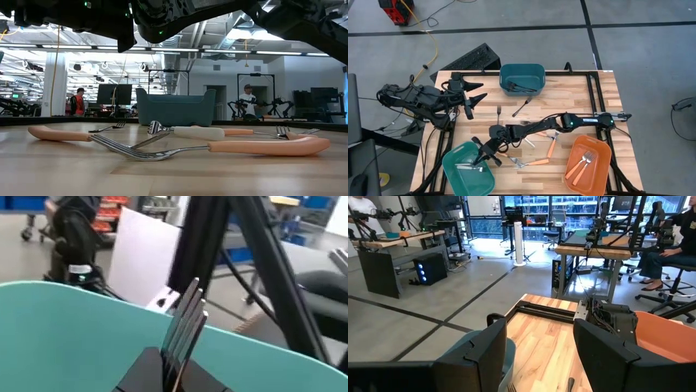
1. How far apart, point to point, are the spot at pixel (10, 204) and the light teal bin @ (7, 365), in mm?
2547
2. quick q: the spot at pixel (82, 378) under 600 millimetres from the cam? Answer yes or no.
Yes
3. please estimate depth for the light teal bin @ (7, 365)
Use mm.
237
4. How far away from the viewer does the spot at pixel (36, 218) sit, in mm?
3125
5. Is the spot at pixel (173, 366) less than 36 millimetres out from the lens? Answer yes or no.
No
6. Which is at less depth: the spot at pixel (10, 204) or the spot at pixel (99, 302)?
spot at pixel (99, 302)
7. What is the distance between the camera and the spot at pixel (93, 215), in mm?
465
